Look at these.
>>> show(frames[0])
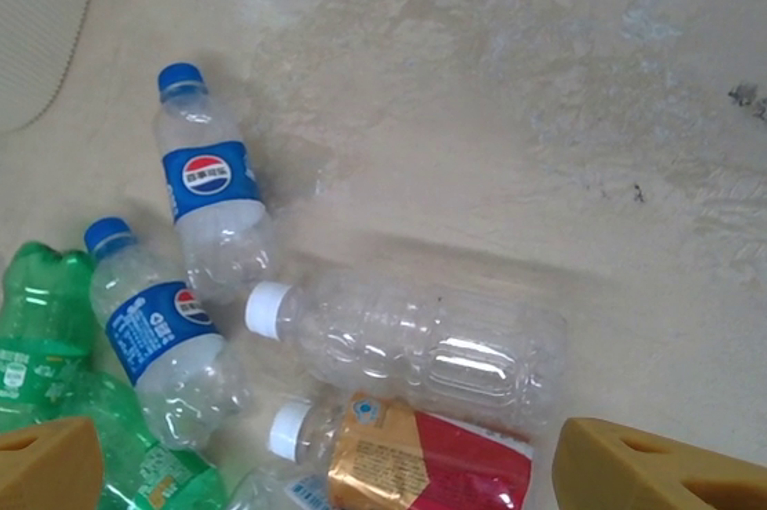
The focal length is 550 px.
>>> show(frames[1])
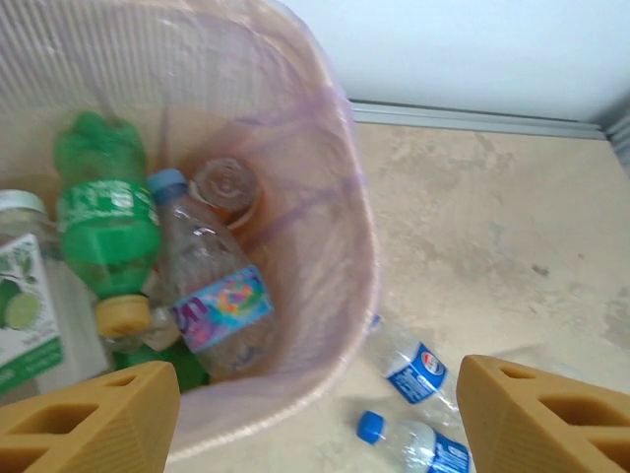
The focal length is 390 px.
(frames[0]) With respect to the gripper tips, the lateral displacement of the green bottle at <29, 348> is 18.2 centimetres left.
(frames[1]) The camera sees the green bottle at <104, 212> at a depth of 24.5 centimetres.
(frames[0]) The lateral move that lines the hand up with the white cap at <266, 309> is 3.3 centimetres left.
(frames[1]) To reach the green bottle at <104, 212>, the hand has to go left.
